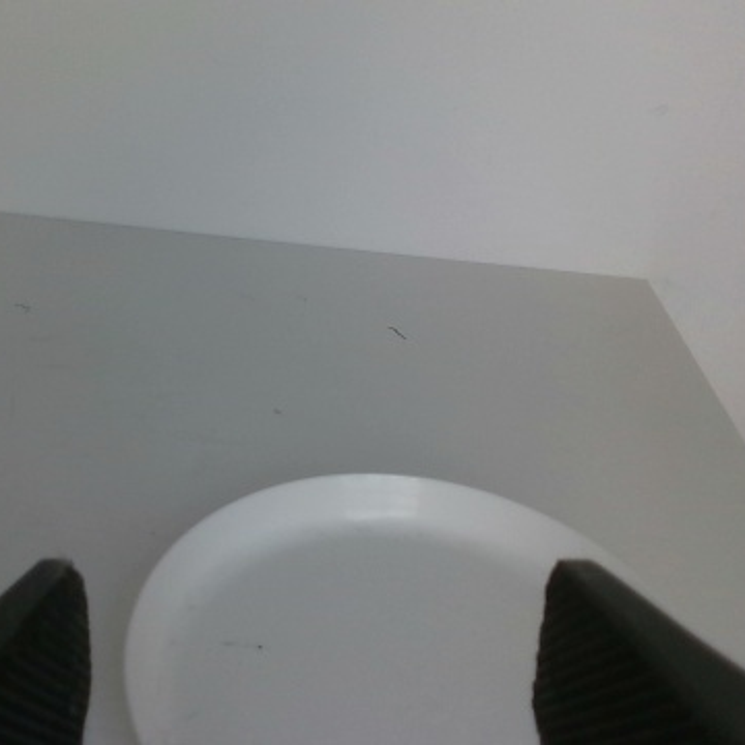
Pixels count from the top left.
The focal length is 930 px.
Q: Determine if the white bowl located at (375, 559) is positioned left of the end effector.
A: No.
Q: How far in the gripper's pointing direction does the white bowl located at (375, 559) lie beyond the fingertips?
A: Approx. 22.4 cm.
